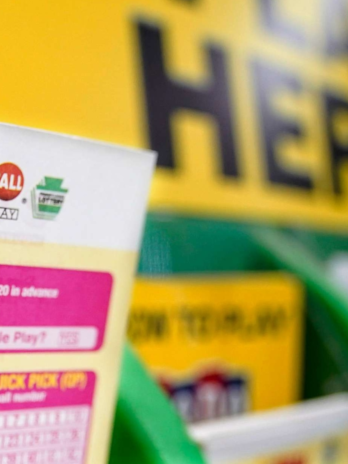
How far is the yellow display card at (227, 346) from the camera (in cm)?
47.2
